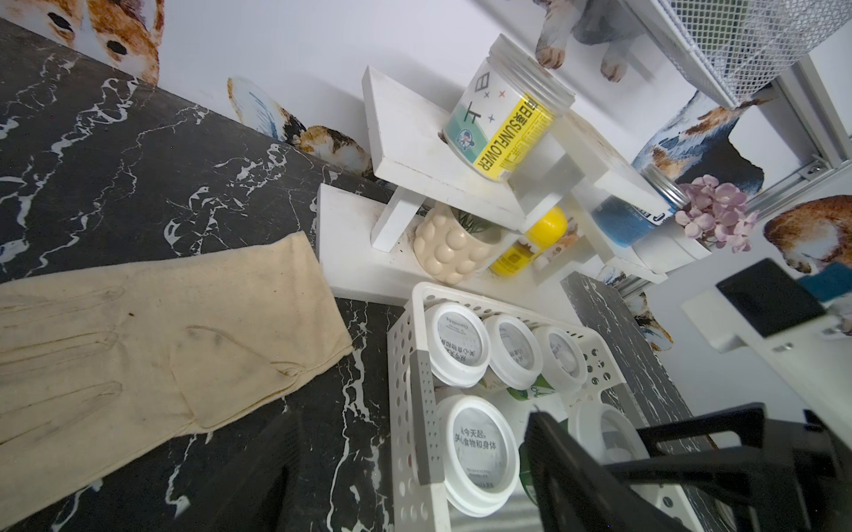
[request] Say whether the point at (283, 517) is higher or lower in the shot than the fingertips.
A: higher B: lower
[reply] B
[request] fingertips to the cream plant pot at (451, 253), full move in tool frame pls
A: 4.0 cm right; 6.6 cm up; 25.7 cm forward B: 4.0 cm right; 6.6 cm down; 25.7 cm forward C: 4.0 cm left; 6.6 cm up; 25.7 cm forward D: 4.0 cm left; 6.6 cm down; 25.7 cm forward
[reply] B
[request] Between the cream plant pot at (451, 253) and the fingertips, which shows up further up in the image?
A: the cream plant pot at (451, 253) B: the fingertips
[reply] A
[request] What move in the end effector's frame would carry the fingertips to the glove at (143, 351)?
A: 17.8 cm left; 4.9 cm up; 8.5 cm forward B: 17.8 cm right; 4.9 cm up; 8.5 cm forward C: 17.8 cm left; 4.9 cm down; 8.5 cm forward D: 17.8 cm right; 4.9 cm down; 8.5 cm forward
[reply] C
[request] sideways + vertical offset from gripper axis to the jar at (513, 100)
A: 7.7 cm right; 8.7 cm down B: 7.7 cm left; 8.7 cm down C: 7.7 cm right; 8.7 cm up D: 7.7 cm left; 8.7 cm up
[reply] C
